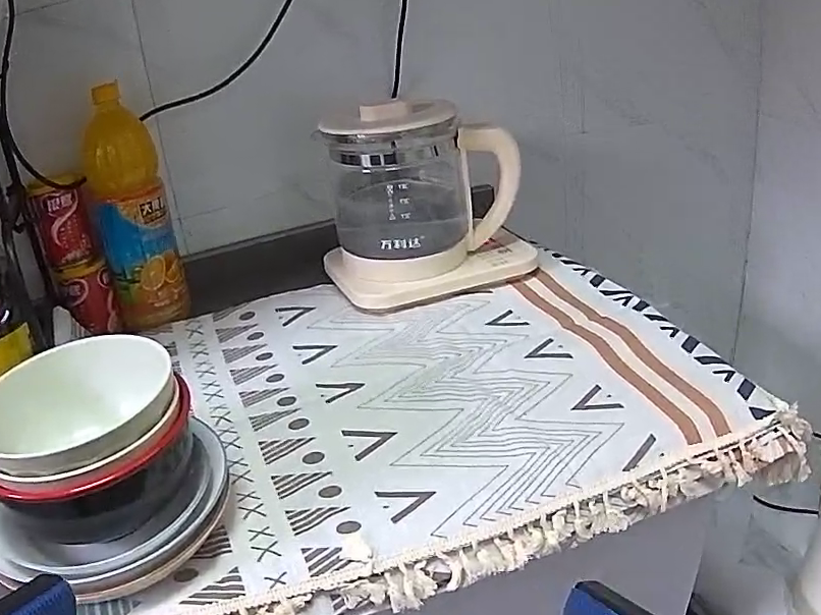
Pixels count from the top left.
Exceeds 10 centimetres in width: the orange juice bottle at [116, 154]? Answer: No
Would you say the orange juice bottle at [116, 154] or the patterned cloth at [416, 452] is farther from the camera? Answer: The orange juice bottle
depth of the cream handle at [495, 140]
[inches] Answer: 29 inches
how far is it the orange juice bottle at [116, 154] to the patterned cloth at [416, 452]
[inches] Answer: 17 inches
